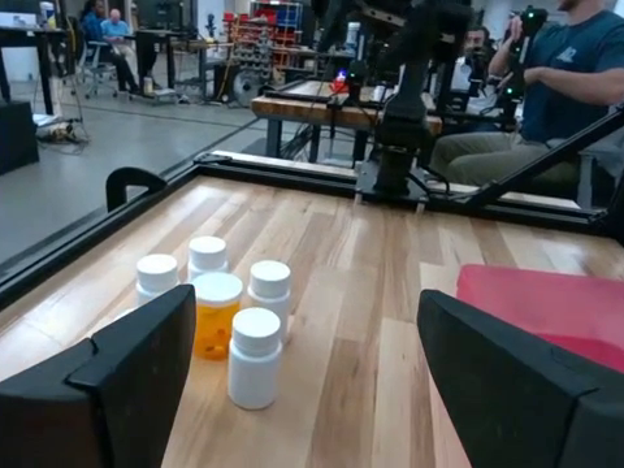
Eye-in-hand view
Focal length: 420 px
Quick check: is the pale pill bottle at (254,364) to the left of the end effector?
yes

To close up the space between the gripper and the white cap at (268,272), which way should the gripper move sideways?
left

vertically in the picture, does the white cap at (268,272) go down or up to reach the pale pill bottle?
down

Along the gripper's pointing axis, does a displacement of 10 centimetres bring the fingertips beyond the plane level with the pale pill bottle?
no

